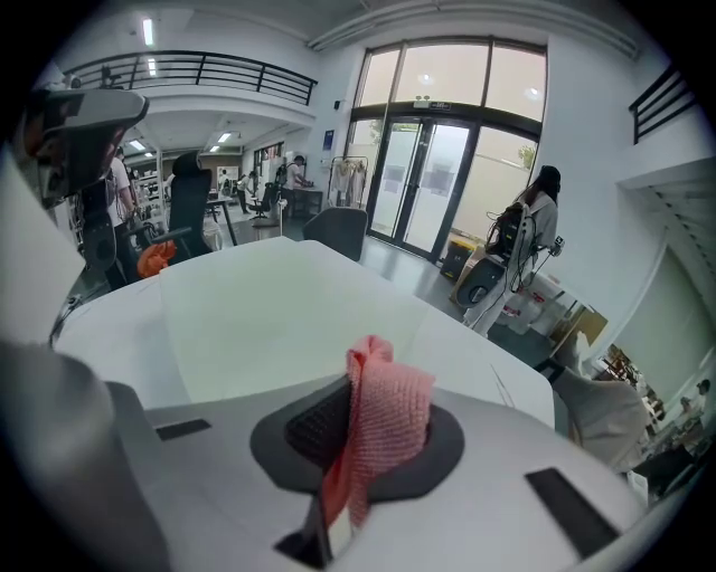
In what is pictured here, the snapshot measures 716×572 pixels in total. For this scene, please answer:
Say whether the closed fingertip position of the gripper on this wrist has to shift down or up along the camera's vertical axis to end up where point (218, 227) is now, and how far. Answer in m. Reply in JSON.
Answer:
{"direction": "up", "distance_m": 0.830}

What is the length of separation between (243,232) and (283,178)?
5.502 ft

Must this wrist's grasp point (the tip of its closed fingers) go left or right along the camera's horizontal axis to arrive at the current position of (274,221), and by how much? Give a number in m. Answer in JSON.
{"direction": "left", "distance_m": 1.085}

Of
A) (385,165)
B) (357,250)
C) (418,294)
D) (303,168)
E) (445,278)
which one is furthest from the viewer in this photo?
(303,168)

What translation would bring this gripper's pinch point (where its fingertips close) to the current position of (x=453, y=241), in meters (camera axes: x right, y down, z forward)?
(1.391, -0.801, 2.193)

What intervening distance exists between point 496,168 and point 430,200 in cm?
117.4

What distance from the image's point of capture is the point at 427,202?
2615 mm

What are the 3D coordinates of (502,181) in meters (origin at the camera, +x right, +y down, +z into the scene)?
(2.061, -1.607, 1.769)

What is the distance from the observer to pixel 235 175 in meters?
4.549

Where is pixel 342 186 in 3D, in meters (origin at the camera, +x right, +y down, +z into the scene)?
(-0.377, -2.196, 3.168)

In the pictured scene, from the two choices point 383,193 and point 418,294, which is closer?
point 418,294

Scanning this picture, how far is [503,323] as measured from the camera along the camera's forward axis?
66.34 inches

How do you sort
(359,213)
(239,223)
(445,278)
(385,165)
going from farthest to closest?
(239,223) > (385,165) > (445,278) > (359,213)

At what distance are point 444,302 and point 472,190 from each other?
1841 mm

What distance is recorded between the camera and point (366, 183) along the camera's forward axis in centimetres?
313.0

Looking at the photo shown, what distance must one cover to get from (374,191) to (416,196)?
2.967ft

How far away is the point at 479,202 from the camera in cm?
210.7

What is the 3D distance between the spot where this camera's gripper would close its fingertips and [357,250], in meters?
1.137

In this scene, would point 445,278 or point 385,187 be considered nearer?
point 445,278

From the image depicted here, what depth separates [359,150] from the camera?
116.93 inches

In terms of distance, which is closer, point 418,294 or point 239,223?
point 418,294

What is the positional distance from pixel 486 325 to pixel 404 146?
3138mm

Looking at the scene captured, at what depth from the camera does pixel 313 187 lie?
3.718 m

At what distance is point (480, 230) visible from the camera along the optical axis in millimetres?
2243

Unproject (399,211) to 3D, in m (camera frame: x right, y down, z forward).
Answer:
(0.731, -1.509, 2.972)

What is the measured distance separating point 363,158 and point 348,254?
2652mm

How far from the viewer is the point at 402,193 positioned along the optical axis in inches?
111.35
